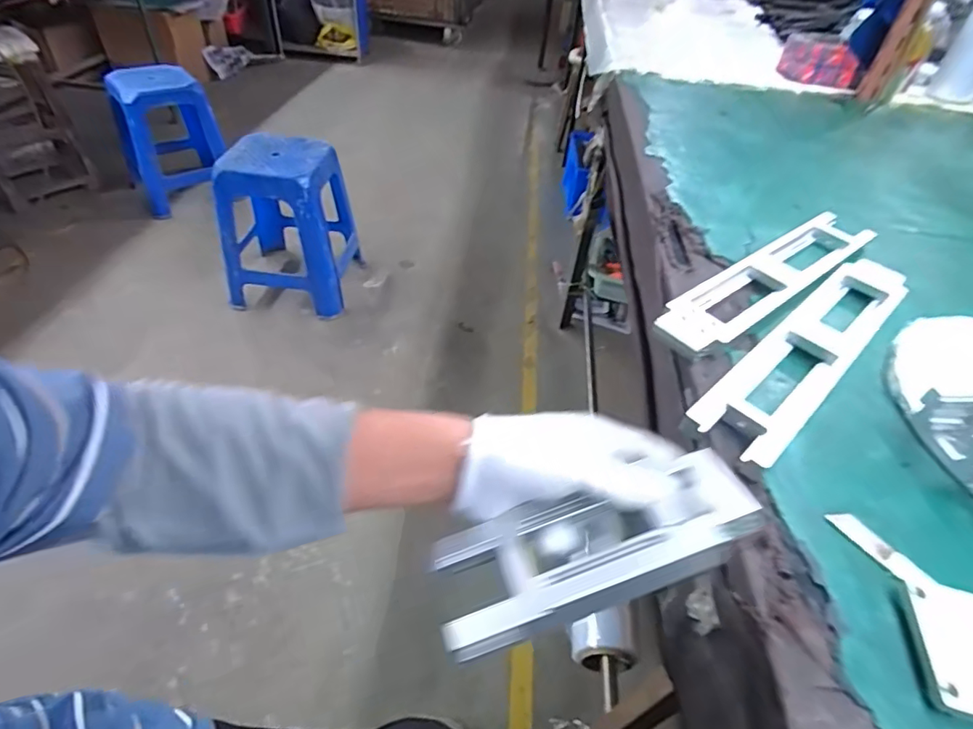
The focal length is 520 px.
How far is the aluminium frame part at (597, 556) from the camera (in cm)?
31.5
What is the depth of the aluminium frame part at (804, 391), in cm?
54.6
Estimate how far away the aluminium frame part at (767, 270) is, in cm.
62.9
